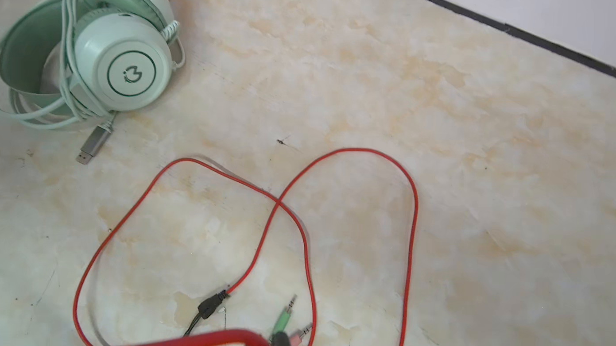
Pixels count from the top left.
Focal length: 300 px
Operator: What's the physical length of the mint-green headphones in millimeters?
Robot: 247 mm.
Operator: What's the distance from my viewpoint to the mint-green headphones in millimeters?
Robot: 289 mm.
